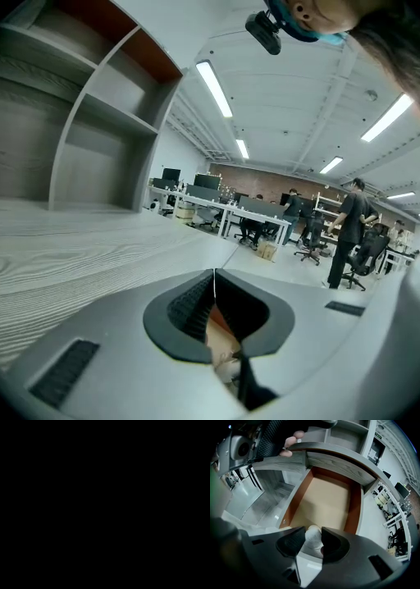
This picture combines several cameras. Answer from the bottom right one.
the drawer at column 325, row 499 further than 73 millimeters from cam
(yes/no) Yes
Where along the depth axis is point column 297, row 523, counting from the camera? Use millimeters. 154 millimeters
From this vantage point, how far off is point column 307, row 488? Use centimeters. 18.9 centimeters
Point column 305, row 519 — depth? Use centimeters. 15.8 centimeters
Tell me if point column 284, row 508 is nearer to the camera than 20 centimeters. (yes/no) Yes
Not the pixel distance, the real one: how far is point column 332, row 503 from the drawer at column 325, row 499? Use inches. 1.2 inches
